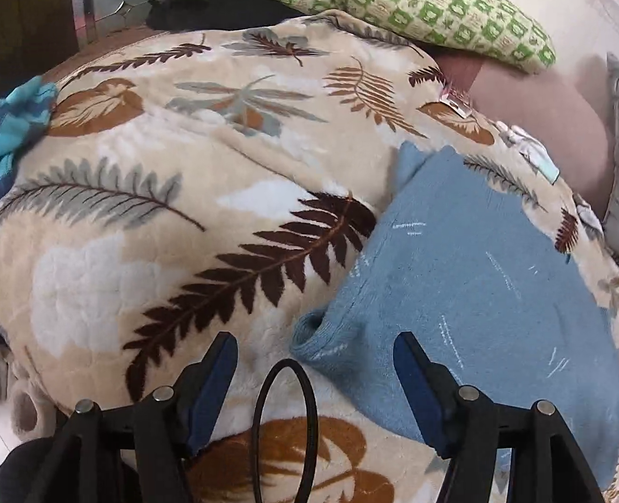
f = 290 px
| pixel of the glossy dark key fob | can't see any glossy dark key fob |
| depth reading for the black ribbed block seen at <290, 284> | no black ribbed block in this image |
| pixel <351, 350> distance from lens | 16.0 centimeters |
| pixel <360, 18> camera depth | 41.9 centimeters |
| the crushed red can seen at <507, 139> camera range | crushed red can not found |
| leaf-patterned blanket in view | yes |
